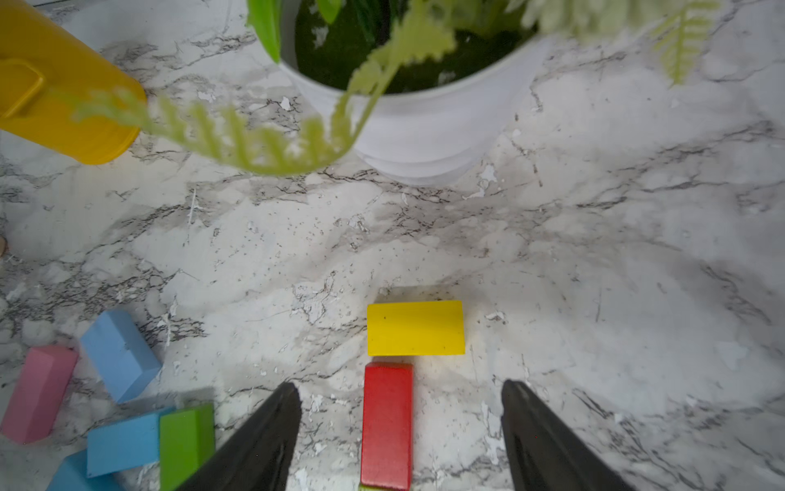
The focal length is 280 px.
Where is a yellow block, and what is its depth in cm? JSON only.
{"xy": [415, 328], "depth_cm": 17.0}
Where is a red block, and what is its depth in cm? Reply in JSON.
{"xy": [385, 464], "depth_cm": 15.9}
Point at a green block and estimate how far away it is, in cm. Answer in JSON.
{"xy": [186, 426], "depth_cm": 18.3}
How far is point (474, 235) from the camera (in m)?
0.191
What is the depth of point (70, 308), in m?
0.235
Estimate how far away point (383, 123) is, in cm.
10.3
